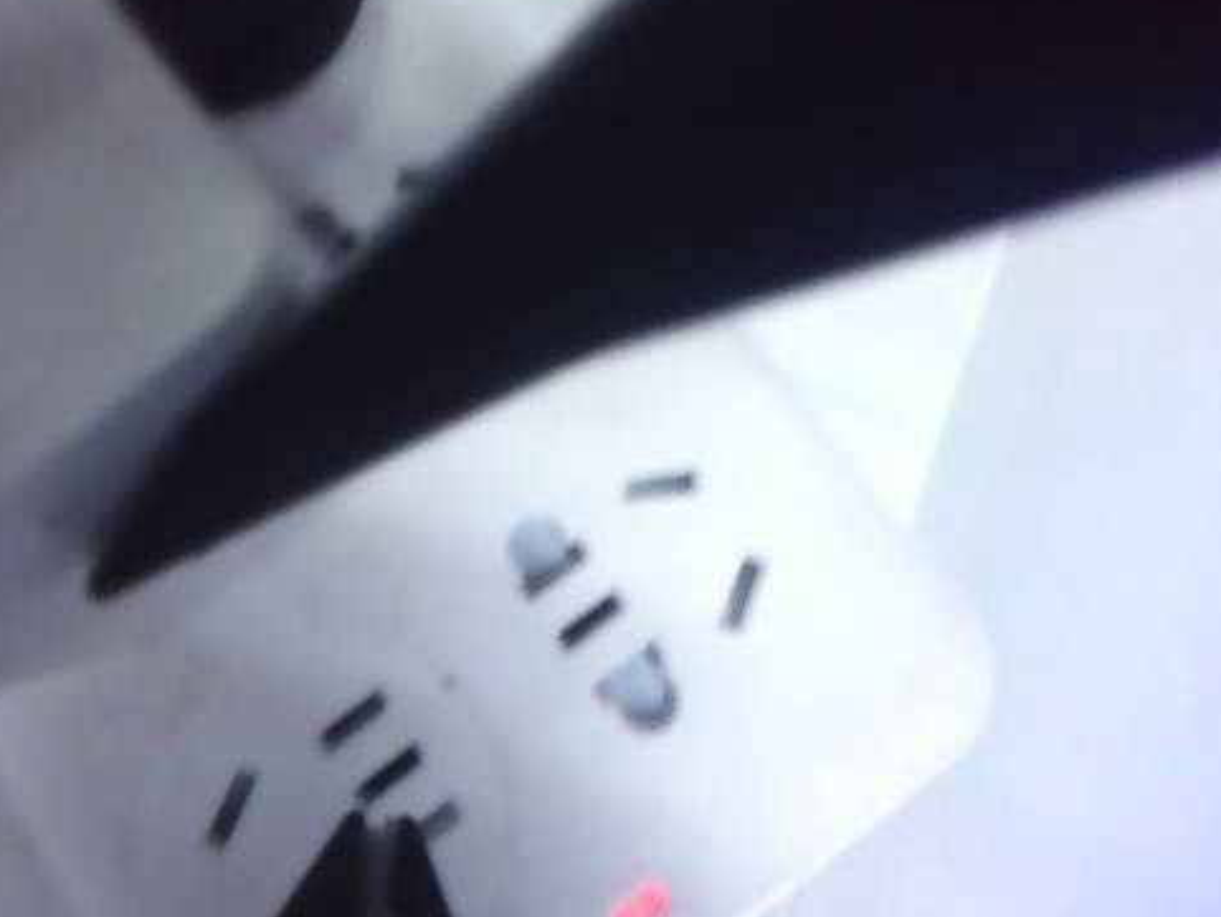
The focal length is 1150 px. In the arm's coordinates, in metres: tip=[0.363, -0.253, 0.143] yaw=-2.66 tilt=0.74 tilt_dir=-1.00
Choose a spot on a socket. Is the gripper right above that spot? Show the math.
Socket: pixel (723, 626)
Spot straight below the gripper: (444, 769)
Error right in the image ≈ 0.035 m
Error up in the image ≈ 0.019 m
Image right, in the arm's axes = (cos(yaw), sin(yaw)) = (cos(-2.66), sin(-2.66)) = (-0.886, -0.463)
Image up, in the arm's axes = (-sin(yaw), cos(yaw)) = (0.463, -0.886)
Move = error right × image right + error up × image up = 0.035 × (-0.886, -0.463) + 0.019 × (0.463, -0.886) = (-0.022, -0.033) m
Target = tip + move = (0.363, -0.253) + (-0.022, -0.033) = (0.341, -0.286) m
Length of the move = √((-0.022)² + (-0.033)²) = 0.040 m
Lined up (within 0.02 m)? 0.040 ≥ 0.02, so no
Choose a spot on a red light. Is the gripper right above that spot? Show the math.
Red light: pixel (639, 910)
Spot straight below the gripper: (444, 769)
Error right in the image ≈ 0.024 m
Error up in the image ≈ -0.015 m
Image right, in the arm's axes = (cos(yaw), sin(yaw)) = (cos(-2.66), sin(-2.66)) = (-0.886, -0.463)
Image up, in the arm's axes = (-sin(yaw), cos(yaw)) = (0.463, -0.886)
Move = error right × image right + error up × image up = 0.024 × (-0.886, -0.463) + (-0.015) × (0.463, -0.886) = (-0.028, 0.002) m
Target = tip + move = (0.363, -0.253) + (-0.028, 0.002) = (0.335, -0.251) m
Length of the move = √((-0.028)² + 0.002²) = 0.028 m
Lined up (within 0.02 m)? 0.028 ≥ 0.02, so no
